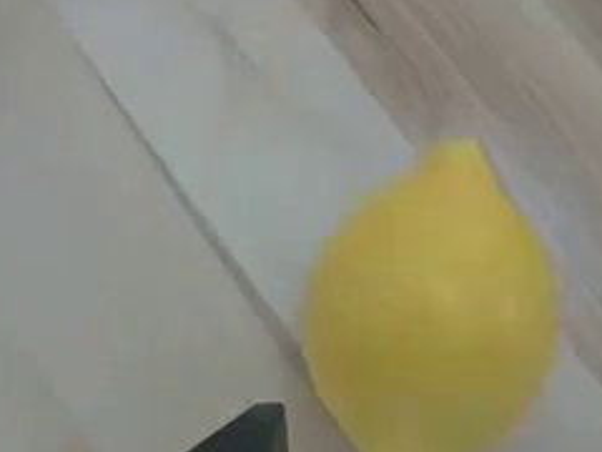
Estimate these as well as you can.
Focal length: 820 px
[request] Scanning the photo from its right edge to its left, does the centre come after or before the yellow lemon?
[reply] after
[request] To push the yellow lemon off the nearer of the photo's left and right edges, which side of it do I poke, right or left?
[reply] left
